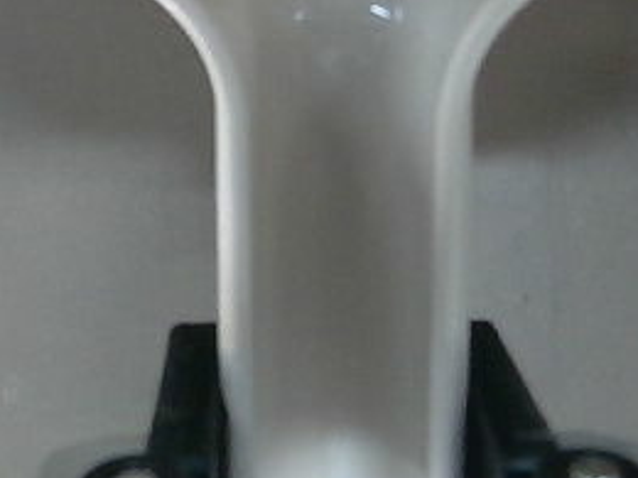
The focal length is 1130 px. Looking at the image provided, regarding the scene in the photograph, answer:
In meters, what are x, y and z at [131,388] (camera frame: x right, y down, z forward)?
(-0.037, 0.030, 0.227)

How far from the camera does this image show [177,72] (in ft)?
0.690

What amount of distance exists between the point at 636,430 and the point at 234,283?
11.2cm

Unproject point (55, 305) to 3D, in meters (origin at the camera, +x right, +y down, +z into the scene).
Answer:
(-0.052, 0.013, 0.223)

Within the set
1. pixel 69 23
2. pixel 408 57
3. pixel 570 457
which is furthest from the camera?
pixel 69 23

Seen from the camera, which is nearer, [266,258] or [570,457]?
[570,457]

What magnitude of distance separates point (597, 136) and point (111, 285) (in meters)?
0.096

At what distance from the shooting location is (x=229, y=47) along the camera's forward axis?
137mm

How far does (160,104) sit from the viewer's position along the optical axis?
0.697 ft

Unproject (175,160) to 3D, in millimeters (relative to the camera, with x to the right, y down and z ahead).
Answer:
(-27, -15, 215)

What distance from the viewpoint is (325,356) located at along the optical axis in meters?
0.143

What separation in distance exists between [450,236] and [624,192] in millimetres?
83

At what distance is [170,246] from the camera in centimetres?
21.9

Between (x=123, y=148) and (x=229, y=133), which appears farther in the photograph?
(x=123, y=148)

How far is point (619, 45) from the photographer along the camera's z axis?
0.207 metres

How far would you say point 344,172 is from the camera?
0.140m

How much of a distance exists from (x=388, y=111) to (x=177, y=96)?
8.2 cm

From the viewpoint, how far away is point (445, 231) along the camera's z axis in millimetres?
139

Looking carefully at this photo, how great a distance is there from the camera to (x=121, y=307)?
0.223 metres

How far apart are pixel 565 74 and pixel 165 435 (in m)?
0.115

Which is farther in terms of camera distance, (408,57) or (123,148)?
(123,148)

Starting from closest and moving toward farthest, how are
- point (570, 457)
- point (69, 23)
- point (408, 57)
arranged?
point (570, 457) < point (408, 57) < point (69, 23)
